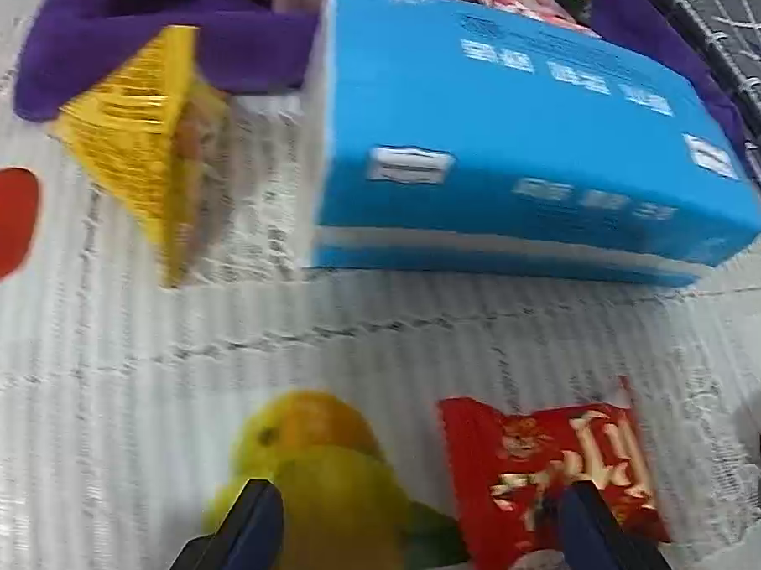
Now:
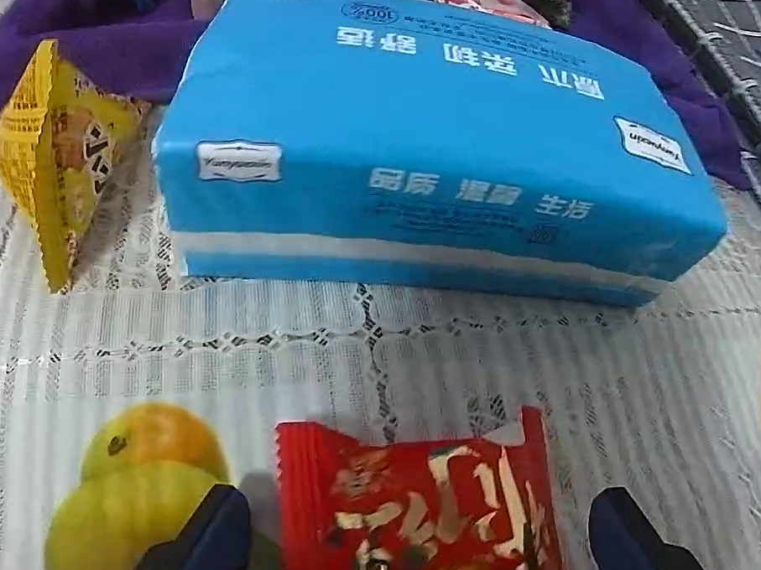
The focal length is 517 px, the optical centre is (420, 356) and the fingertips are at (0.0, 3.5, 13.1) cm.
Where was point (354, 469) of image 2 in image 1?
[512, 435]
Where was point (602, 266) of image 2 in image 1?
[667, 256]
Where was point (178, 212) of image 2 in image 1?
[327, 208]
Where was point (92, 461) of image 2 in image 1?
[243, 454]
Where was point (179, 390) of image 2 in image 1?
[324, 377]
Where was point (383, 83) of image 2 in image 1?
[508, 98]
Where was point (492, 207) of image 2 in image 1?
[602, 211]
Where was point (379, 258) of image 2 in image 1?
[494, 250]
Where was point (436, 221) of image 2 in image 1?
[552, 221]
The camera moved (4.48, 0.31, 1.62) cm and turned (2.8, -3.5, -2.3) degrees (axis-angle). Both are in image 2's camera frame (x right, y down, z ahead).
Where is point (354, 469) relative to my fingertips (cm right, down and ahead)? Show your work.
Same point in image 1: (512, 435)
Lens distortion: small
Corrected for the turn = (512, 435) rotated by (-2.8, 3.5, 2.3) degrees = (542, 467)
Disparity in x = 542 - 354 = 188 px
Pixels from centre = 542 - 420 = 122 px
Depth = (focal length * move right - pixels from centre * move ahead) / disparity = (517 * 4.48 - 122 * 1.62) / 188 = (2316.16 - 197.64) / 188 = 2118.52 / 188 = 11.3 cm
Right of the camera = (x - centre x) * depth / focal length = (354 - 420) * 11.3 / 517 = -1.4 cm
Down from the camera = (y - centre y) * depth / focal length = (469 - 356) * 11.3 / 517 = 2.5 cm
Offset = (right, down, depth) - fingertips = (-1.4, 2.5, 11.3) - (0.0, 3.5, 13.1) = (-1.4, -1.0, -1.8) cm
Between the fingers? maybe
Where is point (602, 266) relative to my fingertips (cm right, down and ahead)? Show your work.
Same point in image 1: (667, 256)
Lens distortion: too large to triangulate
Depth ~ 14.7 cm
Right of the camera ~ 5.5 cm
Down from the camera ~ -2.7 cm
Offset = (right, down, depth) - fingertips = (5.5, -2.7, 14.7) - (0.0, 3.5, 13.1) = (5.5, -6.2, 1.6) cm
Between the fingers? no
